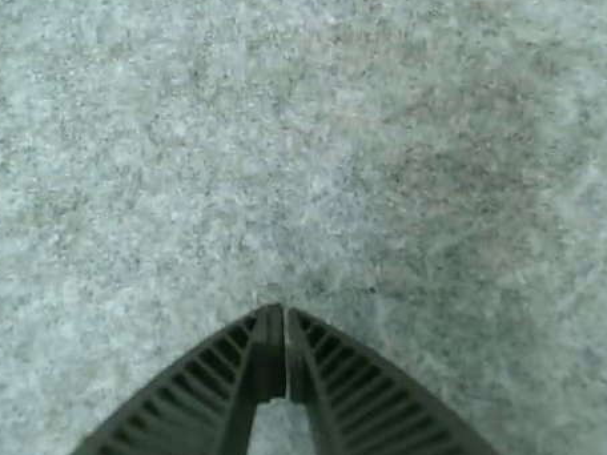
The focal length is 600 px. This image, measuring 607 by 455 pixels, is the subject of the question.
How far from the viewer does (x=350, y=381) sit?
105mm

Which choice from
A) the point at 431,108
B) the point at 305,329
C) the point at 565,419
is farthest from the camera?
the point at 431,108

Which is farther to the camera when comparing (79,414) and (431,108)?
(431,108)

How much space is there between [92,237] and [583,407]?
5.17 inches

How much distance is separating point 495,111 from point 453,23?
0.099 ft

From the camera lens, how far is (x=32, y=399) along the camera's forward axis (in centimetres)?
14.8

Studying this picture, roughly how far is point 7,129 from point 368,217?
0.102 meters

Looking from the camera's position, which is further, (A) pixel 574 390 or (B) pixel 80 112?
(B) pixel 80 112

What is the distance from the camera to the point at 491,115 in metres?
0.168

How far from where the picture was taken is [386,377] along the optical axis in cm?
10.5

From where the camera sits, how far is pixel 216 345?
4.60 inches

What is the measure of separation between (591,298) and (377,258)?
2.20 inches

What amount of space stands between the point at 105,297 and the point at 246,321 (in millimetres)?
48

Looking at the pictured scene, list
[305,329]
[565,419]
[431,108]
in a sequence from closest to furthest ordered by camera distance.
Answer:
[305,329] < [565,419] < [431,108]

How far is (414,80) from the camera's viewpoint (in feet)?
0.562

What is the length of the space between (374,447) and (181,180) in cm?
9.7

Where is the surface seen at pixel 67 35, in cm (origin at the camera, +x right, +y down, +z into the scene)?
(-6.8, -5.6, 17.5)

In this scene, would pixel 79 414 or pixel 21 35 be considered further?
pixel 21 35

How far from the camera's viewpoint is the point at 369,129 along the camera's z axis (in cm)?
16.7

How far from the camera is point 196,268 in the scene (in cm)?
15.7

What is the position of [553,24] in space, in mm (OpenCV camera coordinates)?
(74, -60, 176)

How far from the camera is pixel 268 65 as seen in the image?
0.566ft

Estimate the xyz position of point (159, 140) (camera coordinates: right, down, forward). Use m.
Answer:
(-0.040, -0.024, 0.167)
